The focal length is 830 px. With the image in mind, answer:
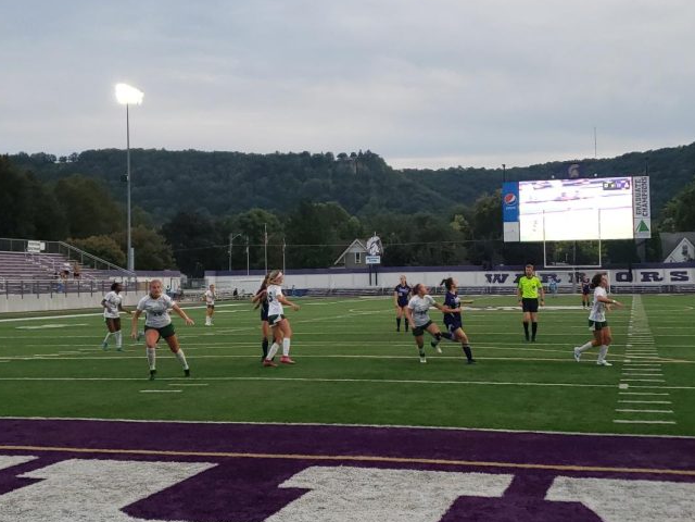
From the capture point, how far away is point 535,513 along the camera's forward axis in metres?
6.37

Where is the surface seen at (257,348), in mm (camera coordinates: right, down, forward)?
(-2248, 2228, 21283)

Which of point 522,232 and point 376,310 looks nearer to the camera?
point 376,310

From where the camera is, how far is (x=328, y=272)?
73.1m

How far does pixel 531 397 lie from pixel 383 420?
2.86m

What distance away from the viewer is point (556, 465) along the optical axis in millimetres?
7945

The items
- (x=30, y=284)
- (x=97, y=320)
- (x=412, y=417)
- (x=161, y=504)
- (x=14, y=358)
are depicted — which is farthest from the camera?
(x=30, y=284)

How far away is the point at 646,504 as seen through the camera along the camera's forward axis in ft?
21.6

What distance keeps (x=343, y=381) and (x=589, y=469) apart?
23.7ft

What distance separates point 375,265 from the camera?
7512 centimetres

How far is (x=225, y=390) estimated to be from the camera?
13727 mm

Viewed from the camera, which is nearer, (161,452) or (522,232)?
(161,452)

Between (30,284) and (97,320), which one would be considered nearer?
(97,320)

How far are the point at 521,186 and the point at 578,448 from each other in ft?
154

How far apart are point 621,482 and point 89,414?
750 centimetres

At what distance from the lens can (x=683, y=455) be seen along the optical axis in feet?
27.4

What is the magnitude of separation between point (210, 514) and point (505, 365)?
10767 mm

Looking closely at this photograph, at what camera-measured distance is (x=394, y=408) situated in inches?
457

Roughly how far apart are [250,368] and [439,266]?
2201 inches

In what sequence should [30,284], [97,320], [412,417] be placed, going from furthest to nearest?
[30,284] → [97,320] → [412,417]

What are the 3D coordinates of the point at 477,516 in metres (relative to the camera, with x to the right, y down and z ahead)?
(1.01, 1.96, 6.36)

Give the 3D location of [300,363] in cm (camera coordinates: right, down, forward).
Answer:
(-97, 216, 1751)

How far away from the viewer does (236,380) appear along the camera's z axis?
15.1 meters
